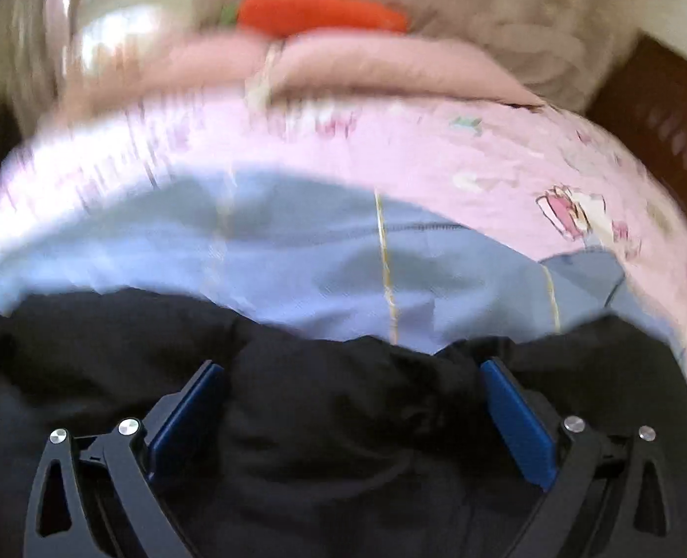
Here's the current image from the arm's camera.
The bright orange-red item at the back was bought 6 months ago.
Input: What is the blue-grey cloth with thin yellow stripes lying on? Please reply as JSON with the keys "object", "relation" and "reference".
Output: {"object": "blue-grey cloth with yellow stripes", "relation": "on", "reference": "pink patterned sheet"}
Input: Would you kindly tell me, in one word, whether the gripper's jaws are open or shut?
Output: Open
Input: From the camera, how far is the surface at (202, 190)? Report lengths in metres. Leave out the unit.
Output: 0.288
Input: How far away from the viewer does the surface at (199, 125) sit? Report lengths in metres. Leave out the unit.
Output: 0.421
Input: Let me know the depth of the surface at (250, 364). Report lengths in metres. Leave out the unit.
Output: 0.130
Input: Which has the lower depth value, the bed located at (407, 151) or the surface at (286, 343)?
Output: surface at (286, 343)
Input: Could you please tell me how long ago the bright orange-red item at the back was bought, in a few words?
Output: 6 months ago
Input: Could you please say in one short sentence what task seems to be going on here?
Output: A gripper seems to be handling a piece of black fabric on a bed.
